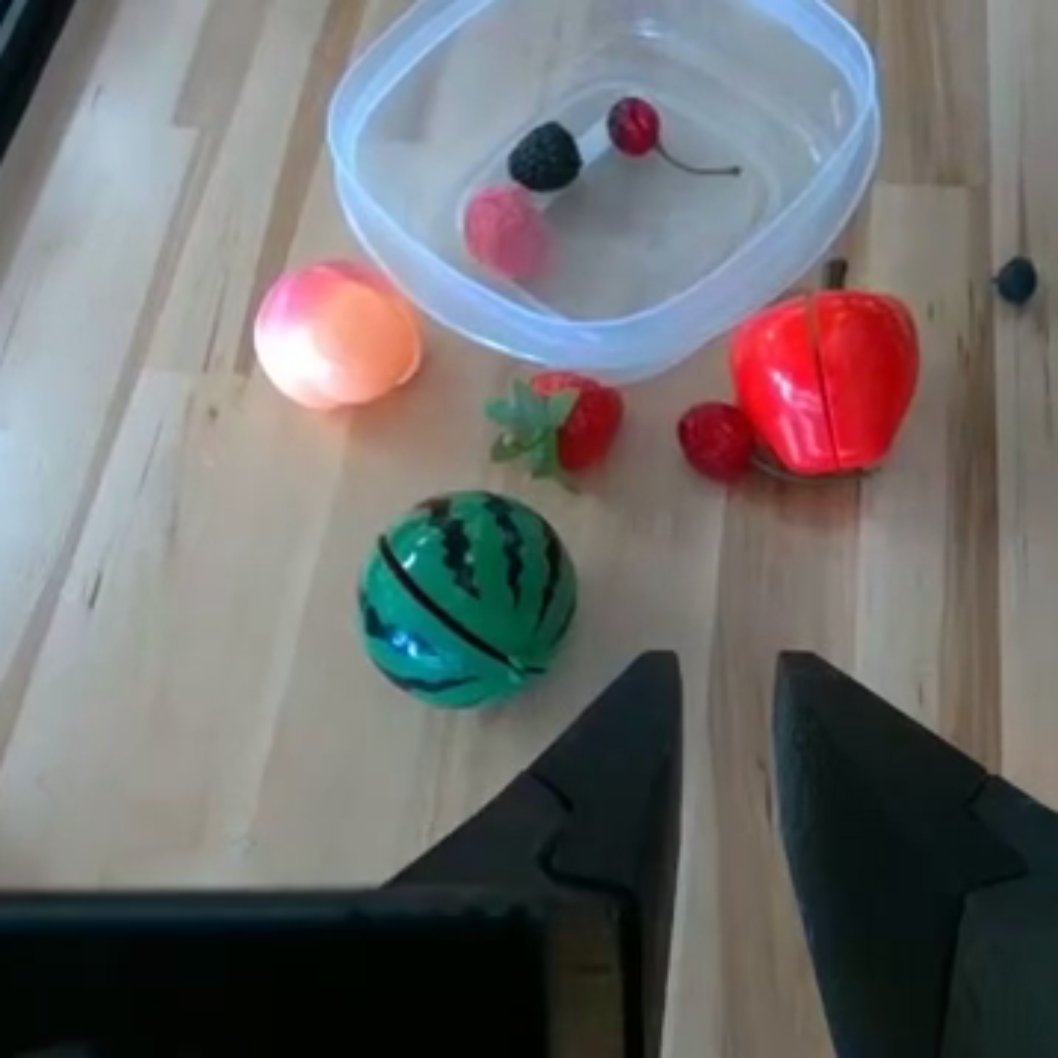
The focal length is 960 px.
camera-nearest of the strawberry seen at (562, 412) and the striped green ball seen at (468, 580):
striped green ball
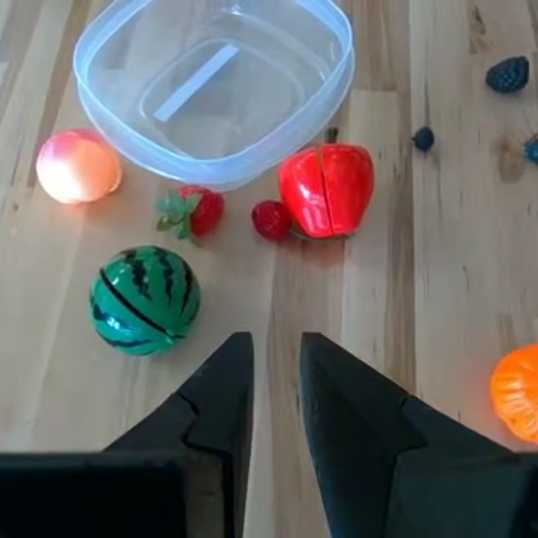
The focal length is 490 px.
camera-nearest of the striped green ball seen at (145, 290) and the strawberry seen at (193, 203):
striped green ball
